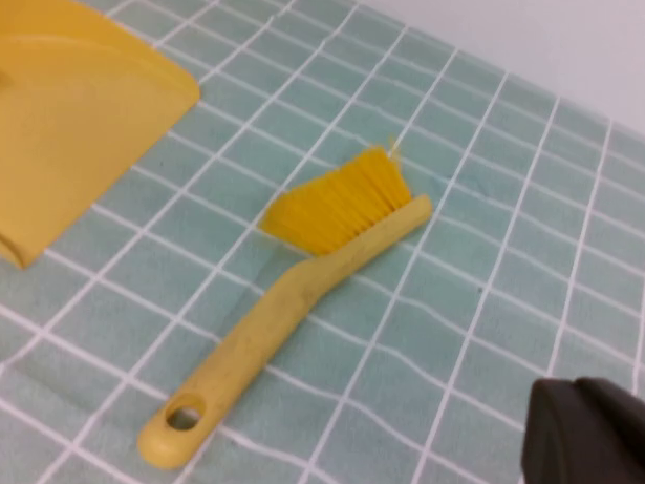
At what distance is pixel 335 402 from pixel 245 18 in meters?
0.32

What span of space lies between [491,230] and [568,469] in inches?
13.21

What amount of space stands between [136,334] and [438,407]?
6.07 inches

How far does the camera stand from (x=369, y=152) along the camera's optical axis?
403mm

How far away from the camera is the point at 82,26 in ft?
1.43

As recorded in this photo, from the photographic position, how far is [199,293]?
327 mm

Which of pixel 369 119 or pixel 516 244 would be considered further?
pixel 369 119

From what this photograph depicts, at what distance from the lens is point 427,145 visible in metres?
0.45

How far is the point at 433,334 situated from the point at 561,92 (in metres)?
0.28

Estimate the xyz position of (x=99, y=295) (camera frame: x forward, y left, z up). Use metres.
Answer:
(0.312, 0.110, -0.026)

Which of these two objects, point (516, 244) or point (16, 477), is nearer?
point (16, 477)

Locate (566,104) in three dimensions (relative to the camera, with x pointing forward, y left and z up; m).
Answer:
(0.523, -0.200, 0.112)

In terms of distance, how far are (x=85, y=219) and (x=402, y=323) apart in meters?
0.18

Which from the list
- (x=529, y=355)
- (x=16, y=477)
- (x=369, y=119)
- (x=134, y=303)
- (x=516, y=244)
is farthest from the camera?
(x=369, y=119)

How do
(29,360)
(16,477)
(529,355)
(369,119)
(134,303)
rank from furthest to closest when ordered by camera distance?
(369,119) > (529,355) > (134,303) > (29,360) > (16,477)

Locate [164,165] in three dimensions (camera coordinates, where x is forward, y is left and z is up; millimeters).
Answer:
(378, 95, 46)

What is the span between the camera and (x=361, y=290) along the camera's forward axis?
0.35 metres

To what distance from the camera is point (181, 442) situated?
10.19 inches

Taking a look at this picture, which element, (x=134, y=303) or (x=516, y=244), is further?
(x=516, y=244)

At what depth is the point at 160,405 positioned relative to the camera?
0.932 ft

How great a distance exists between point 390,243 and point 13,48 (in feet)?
0.89

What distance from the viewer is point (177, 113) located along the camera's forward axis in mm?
409

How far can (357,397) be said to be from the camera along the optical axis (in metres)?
0.31
